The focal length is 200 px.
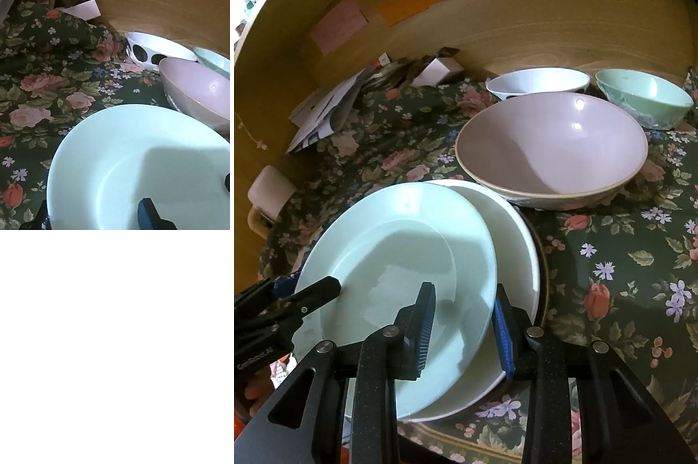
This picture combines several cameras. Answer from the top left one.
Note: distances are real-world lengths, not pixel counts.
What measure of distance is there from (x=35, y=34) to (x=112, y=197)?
0.24 m

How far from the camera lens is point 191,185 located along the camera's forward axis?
0.15m

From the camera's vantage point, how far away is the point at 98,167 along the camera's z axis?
0.14m

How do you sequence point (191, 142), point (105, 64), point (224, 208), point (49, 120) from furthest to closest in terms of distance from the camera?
point (105, 64) → point (49, 120) → point (191, 142) → point (224, 208)

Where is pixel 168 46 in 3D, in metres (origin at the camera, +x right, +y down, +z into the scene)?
(0.117, -0.154, 0.416)

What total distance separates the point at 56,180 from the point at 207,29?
49.3 cm

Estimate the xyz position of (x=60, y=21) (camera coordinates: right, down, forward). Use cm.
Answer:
(-7.5, -14.2, 27.1)

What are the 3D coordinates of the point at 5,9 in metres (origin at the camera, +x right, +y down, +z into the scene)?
(-0.125, -0.135, 0.195)

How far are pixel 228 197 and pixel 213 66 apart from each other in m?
0.29

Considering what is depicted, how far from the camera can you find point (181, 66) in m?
0.30

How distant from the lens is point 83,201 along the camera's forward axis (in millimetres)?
112

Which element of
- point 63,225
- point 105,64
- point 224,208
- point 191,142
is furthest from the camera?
point 105,64

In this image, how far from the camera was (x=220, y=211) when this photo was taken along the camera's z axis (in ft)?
0.43

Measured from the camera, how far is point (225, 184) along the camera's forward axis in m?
0.15

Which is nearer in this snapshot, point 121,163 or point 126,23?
point 121,163

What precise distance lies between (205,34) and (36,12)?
39.3cm

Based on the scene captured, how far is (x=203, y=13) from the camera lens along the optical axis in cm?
40.5

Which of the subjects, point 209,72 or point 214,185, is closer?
point 214,185

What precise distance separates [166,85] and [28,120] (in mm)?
166

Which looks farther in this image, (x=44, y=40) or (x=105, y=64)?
(x=105, y=64)

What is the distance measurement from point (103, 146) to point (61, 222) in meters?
0.07

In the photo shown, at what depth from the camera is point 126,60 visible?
36.6 centimetres

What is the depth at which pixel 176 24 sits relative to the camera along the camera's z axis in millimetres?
423
